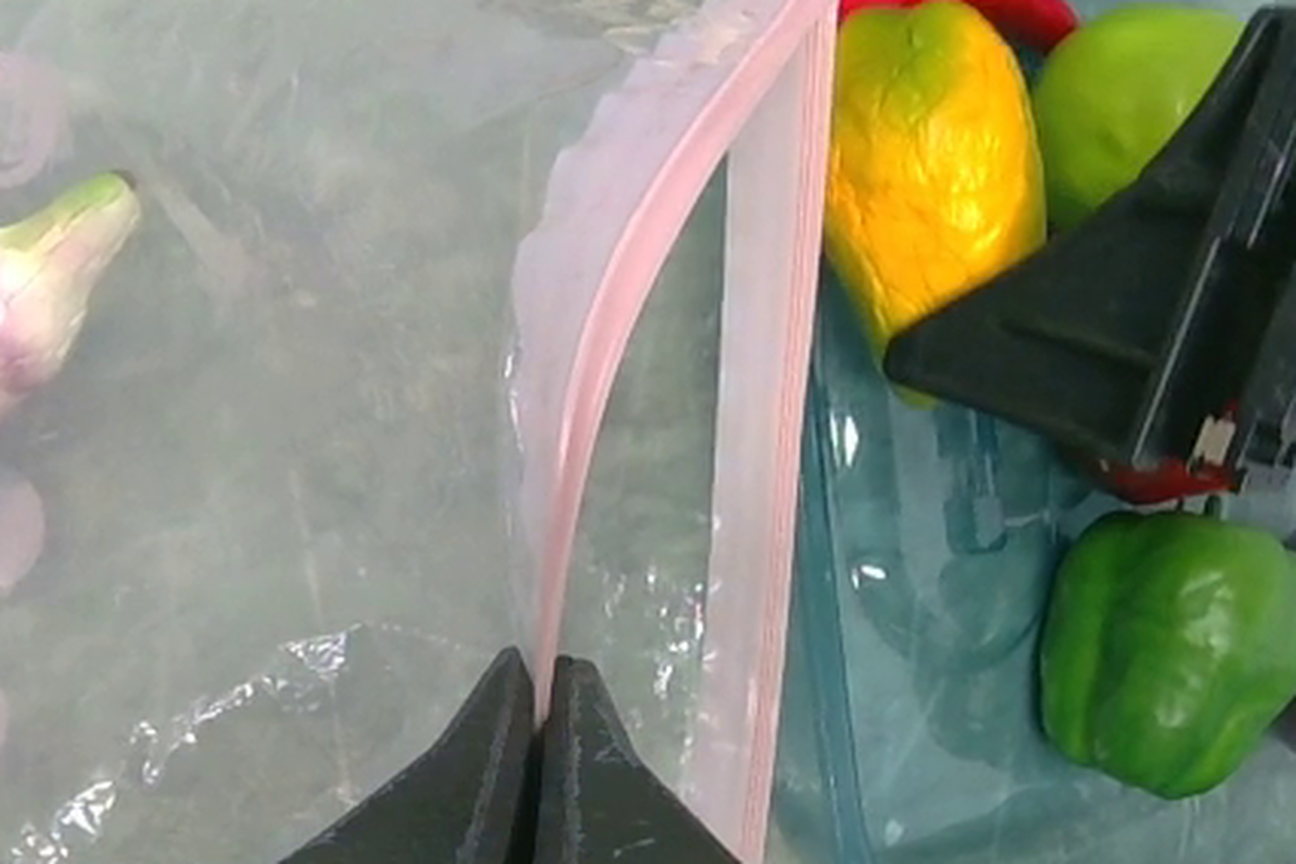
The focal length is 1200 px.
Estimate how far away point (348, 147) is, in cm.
31.0
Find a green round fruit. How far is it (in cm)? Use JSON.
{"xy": [1136, 68], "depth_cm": 36.3}
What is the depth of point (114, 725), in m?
0.28
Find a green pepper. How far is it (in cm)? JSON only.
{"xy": [1184, 622], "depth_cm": 36.6}
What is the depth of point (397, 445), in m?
0.31
